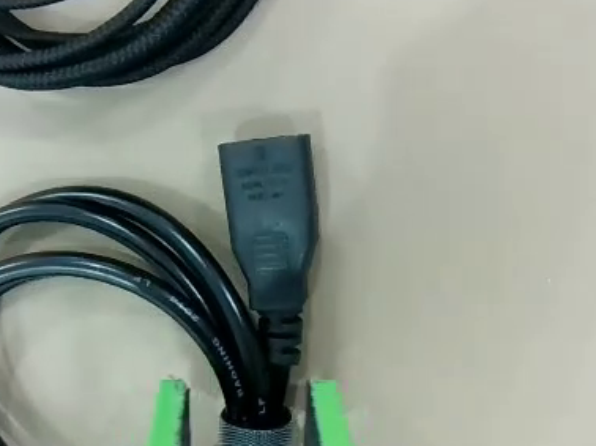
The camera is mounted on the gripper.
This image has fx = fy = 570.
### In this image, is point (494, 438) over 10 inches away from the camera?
nope

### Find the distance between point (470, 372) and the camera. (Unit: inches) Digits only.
6.3

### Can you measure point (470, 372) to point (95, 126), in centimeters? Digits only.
13.0

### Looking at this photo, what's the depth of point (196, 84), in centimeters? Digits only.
14.9

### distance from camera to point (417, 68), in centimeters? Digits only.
14.1

